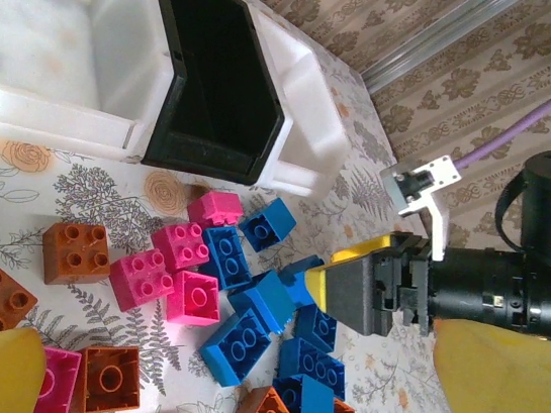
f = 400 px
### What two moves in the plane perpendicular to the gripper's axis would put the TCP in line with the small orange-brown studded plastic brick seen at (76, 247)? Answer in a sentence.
You'd move 9.1 centimetres to the left and 5.1 centimetres down.

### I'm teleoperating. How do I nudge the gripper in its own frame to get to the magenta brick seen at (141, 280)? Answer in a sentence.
The fingertips will meet the magenta brick seen at (141, 280) after a gripper-frame move of 5.9 centimetres to the left, 8.1 centimetres down and 13.1 centimetres forward.

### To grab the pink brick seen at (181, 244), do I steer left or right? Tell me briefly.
Easy: left.

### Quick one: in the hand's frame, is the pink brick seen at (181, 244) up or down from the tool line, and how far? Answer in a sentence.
The TCP, moving up or down in the gripper's own frame to center on the pink brick seen at (181, 244), needs to go 8.0 centimetres down.

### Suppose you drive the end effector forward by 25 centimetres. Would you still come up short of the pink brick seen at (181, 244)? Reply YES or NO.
NO

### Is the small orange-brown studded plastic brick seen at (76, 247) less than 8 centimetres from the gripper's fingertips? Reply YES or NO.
NO

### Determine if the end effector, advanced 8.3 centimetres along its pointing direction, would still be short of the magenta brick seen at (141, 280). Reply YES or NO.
YES

